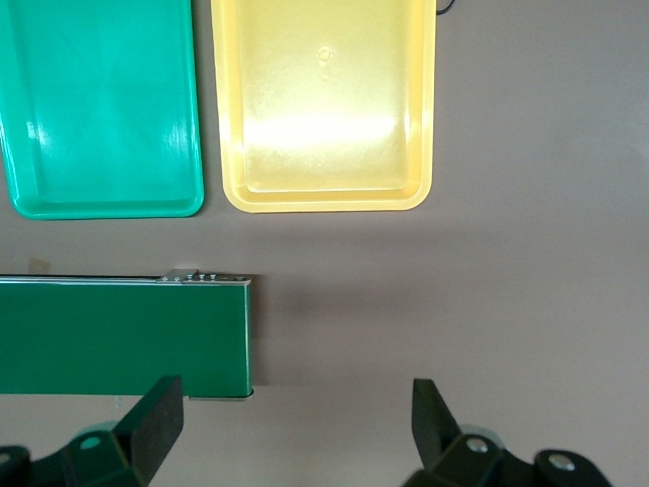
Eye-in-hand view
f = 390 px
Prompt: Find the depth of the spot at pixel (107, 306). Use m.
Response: Around 0.482 metres

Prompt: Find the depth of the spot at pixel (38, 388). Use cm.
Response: Around 50.0 centimetres

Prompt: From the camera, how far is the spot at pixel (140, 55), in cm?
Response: Around 49.3 centimetres

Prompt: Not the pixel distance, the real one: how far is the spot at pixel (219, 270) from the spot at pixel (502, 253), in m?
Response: Around 0.390 metres

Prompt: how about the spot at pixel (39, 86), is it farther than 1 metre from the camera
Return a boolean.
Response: False

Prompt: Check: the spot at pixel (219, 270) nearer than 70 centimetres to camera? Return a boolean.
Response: True

